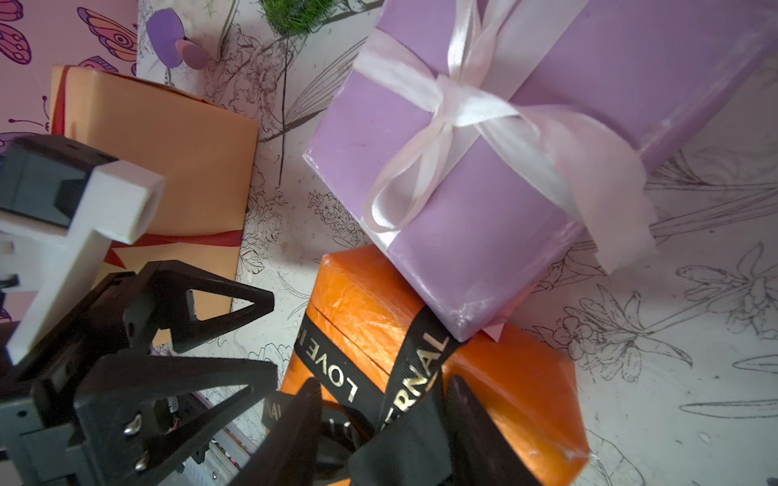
Question: Give me the fingertip distance to the black bow at (x=399, y=451).
Answer: 3.2 cm

Question: Where does the orange box at (x=518, y=378) sit laterally compared with the fingertips?
Options: 5.6 cm right | 5.6 cm left
Answer: 5.6 cm right

Question: From the tips of the fingers, how far forward along the approach axis is the orange box at (x=518, y=378)?
Answer: 1.5 cm

